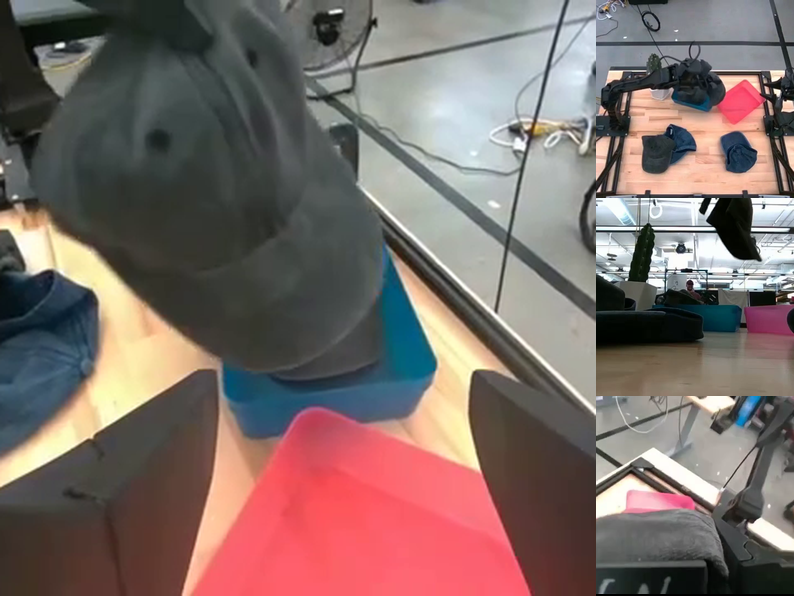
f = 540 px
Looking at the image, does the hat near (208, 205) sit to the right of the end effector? nope
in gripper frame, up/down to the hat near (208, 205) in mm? up 11 millimetres
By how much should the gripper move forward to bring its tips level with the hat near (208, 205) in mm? 144 millimetres
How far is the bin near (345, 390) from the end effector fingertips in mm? 343 millimetres
